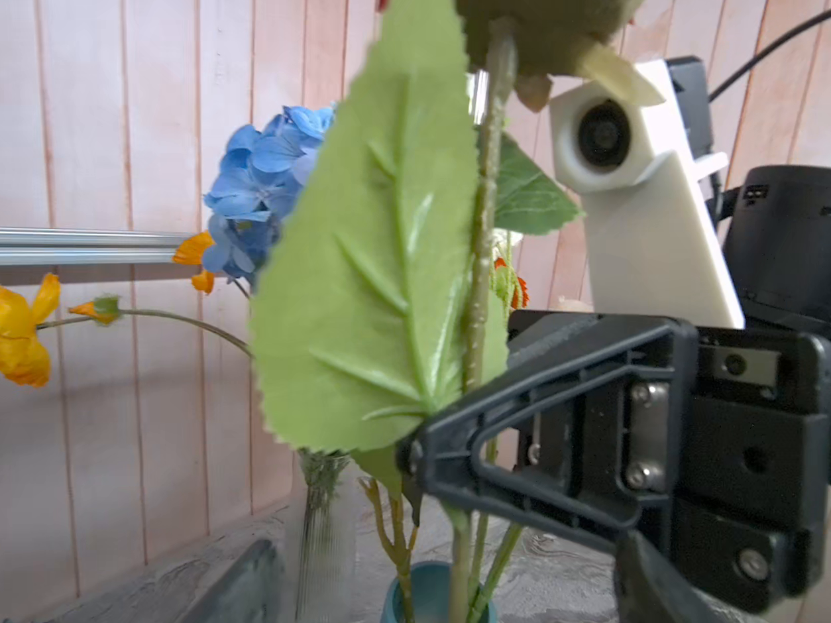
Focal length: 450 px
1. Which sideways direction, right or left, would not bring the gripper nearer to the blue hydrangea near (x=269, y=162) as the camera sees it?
right
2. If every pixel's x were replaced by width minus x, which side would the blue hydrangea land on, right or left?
right
